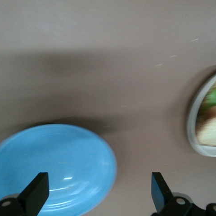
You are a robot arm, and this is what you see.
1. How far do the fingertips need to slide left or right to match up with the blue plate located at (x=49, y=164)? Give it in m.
Best guess: 0.096 meters to the left.
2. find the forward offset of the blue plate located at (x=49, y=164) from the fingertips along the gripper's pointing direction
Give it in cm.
Estimated 12.9 centimeters.
